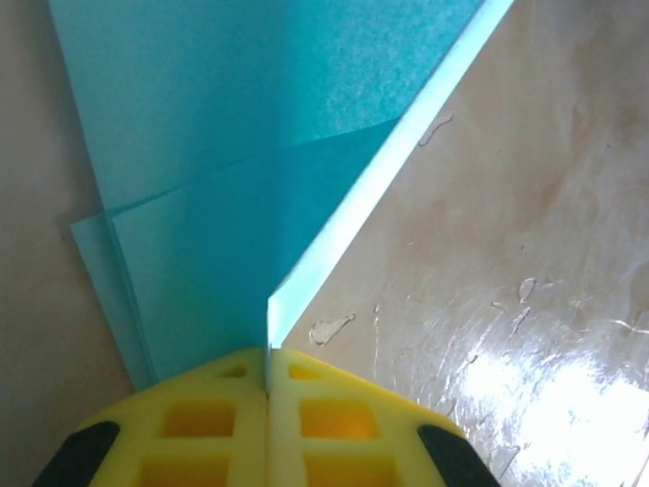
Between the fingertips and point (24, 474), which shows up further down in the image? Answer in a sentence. In the image, point (24, 474) appears further down.
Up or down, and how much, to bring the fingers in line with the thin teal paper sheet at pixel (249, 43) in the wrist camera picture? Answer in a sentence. Move 59 millimeters up.
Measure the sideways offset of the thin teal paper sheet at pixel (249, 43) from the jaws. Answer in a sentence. It comes to 4 millimeters to the left.
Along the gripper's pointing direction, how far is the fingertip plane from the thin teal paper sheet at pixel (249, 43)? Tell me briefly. Still 20 millimeters.
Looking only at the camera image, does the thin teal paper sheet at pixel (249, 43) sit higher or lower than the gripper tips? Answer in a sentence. In the camera image, the thin teal paper sheet at pixel (249, 43) appears higher than the gripper tips.
